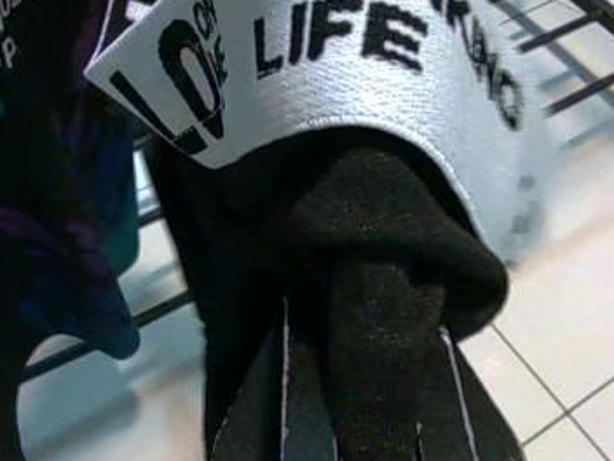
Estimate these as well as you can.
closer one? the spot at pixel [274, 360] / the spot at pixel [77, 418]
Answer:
The spot at pixel [274, 360].
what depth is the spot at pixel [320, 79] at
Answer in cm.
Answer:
9.0 centimetres.
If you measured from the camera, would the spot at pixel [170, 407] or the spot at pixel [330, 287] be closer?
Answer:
The spot at pixel [330, 287].
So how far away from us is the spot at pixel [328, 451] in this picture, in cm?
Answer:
7.2 centimetres.
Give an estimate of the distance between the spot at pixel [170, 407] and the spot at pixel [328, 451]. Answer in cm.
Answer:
83.4 centimetres.
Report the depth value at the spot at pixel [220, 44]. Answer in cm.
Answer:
10.3 centimetres.
